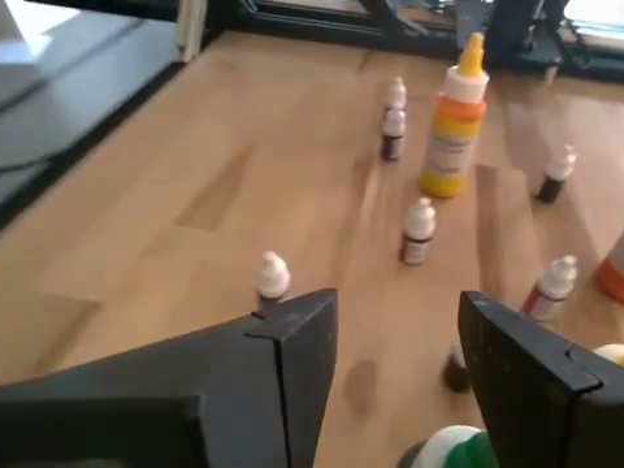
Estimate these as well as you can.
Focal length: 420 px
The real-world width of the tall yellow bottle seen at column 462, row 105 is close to 0.03 m.
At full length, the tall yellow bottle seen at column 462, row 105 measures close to 0.12 m.
